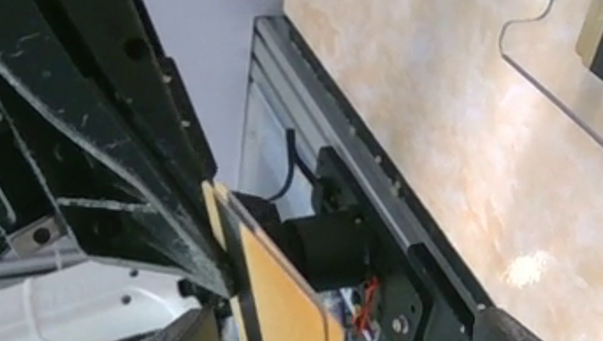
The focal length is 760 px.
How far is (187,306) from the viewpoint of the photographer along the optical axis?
21.21 inches

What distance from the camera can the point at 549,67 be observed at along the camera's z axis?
0.392m

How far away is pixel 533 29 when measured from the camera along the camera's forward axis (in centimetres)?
39.9

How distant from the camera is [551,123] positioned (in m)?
0.395

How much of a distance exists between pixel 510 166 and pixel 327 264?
0.196 metres

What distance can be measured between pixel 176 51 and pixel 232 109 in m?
0.101

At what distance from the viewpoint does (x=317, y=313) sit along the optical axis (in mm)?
175

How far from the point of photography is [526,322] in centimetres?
43.4

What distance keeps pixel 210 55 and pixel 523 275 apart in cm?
49.8

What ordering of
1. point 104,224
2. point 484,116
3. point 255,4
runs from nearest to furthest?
point 104,224
point 484,116
point 255,4

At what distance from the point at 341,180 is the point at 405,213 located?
0.093m

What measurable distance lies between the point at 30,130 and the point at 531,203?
0.274m

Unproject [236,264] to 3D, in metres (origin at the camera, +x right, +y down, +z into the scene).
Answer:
(-0.018, 0.026, 0.213)

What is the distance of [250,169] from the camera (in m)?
0.891

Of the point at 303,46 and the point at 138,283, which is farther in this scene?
the point at 303,46

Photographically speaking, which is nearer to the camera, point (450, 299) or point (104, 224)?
point (104, 224)

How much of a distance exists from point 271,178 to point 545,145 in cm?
46.1

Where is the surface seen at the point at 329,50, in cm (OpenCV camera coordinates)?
(2.6, -10.1, 65.4)

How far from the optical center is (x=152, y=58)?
0.245 m

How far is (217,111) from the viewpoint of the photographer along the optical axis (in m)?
0.882

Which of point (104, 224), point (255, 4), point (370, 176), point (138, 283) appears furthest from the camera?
point (255, 4)

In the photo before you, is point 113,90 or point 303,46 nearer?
point 113,90

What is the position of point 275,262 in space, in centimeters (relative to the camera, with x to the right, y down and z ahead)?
(-0.6, 2.2, 18.4)
